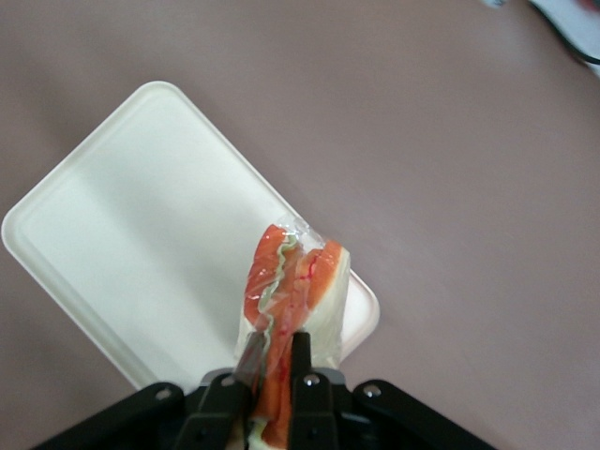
> Compute the depth of the sandwich located at (292, 299) in camera coordinates.
A. 6.5 cm
B. 10.4 cm
C. 16.7 cm
C. 16.7 cm
> How far does the beige tray located at (141, 244) lie from the point of view of this shot?
A. 10.9 cm
B. 41.7 cm
C. 21.3 cm
B. 41.7 cm
> Estimate how far the sandwich located at (292, 299) lies from point (44, 42) in the physical scene.
A. 5.0 cm
B. 47.4 cm
C. 22.4 cm
D. 10.6 cm
B. 47.4 cm
> If you measured from the camera, how much farther would point (440, 196) be than point (277, 286)?
A. 47.6 cm
B. 90.9 cm
C. 24.9 cm
C. 24.9 cm
> How far off is point (44, 42) from whoever took this picture?
A. 9.4 cm
B. 42.8 cm
C. 20.0 cm
D. 91.4 cm
B. 42.8 cm
> Which would the camera see as farther away: point (295, 393) or point (97, 188)?
A. point (295, 393)
B. point (97, 188)
B. point (97, 188)
